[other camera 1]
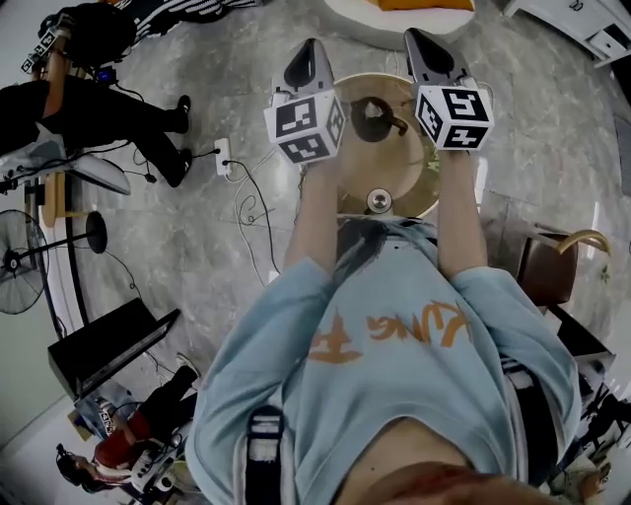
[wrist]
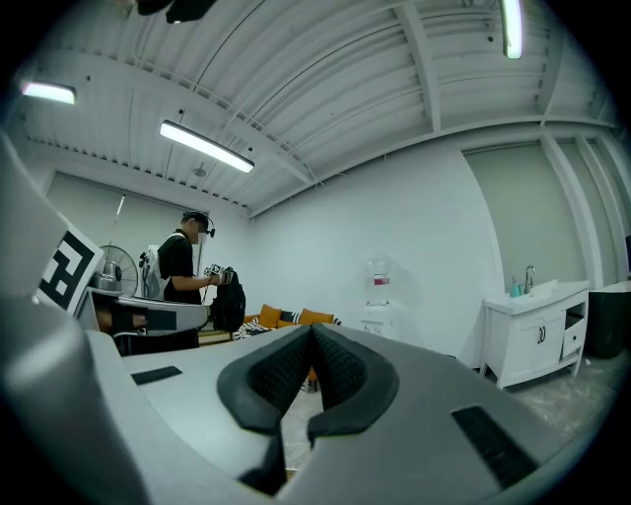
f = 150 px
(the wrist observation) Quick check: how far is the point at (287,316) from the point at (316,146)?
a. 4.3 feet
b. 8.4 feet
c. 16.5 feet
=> b
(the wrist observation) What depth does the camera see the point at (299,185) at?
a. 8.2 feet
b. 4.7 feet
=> a
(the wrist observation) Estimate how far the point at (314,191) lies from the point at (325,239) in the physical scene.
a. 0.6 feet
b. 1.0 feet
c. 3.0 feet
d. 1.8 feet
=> c
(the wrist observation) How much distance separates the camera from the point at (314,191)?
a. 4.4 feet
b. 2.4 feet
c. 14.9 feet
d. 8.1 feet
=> d
